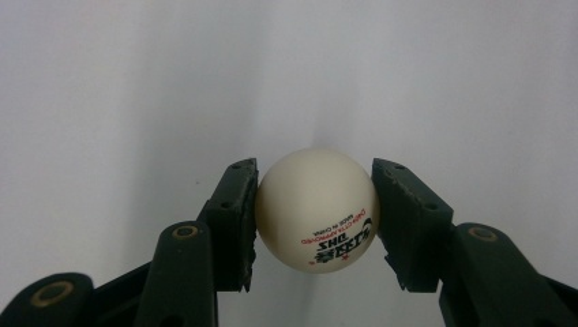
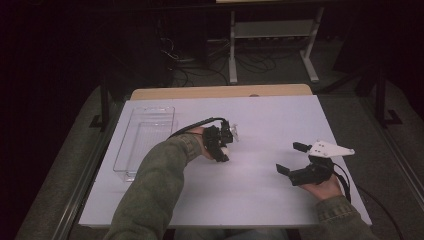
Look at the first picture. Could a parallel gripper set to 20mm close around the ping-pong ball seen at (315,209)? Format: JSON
{"value": false}
